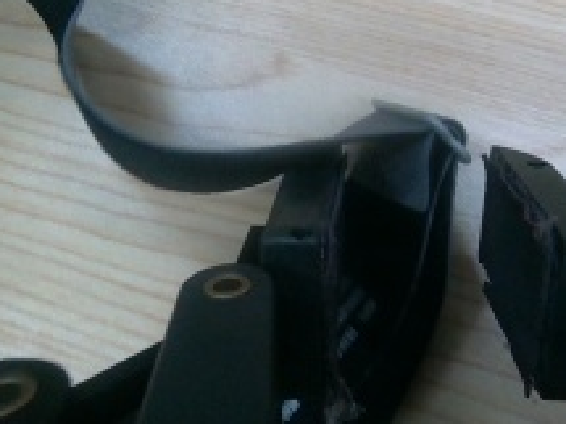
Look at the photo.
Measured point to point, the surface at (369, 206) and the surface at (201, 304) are 0.038 metres apart.
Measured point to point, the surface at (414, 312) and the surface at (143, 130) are 0.068 metres apart.
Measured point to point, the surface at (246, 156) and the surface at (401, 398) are 0.051 metres apart.
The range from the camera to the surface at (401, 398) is 0.103 metres.
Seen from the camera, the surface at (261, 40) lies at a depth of 0.127 metres.
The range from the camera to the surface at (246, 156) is 0.093 metres.
